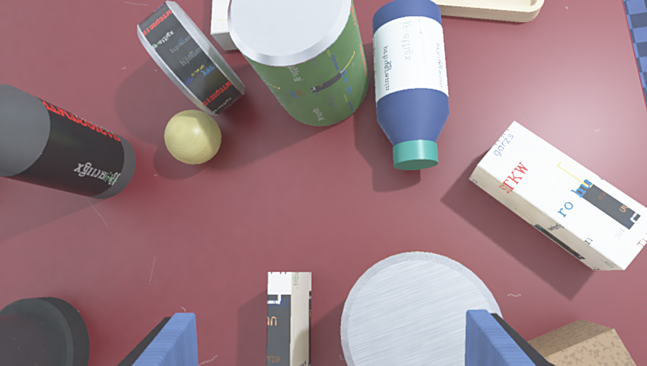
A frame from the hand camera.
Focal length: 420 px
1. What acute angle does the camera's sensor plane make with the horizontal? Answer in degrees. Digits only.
16
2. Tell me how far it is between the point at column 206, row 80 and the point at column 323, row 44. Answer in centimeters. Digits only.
10.2
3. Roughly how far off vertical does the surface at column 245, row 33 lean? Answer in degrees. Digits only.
90
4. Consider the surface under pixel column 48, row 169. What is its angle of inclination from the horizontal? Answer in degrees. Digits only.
90
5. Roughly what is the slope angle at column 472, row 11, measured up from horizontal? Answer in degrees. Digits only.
90
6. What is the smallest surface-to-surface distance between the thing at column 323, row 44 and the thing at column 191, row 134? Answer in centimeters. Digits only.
5.2
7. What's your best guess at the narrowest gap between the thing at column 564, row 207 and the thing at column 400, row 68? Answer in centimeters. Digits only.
2.3
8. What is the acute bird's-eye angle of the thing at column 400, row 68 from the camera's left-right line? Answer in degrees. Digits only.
89
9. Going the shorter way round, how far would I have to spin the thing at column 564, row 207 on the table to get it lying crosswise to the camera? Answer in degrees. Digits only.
41
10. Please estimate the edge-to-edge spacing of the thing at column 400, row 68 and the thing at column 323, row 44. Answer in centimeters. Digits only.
0.6
